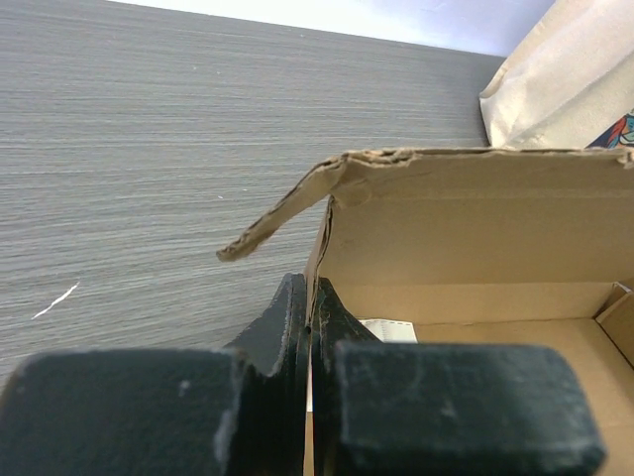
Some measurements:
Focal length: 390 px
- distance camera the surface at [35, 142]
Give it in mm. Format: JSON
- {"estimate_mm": 247}
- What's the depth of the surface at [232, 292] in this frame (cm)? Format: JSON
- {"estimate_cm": 22.3}
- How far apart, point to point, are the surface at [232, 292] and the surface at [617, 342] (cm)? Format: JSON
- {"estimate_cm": 22.9}
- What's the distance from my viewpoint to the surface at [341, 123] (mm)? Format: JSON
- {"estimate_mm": 361}
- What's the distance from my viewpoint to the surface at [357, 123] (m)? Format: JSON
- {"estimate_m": 0.369}
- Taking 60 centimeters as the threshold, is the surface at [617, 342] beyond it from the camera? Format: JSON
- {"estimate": false}
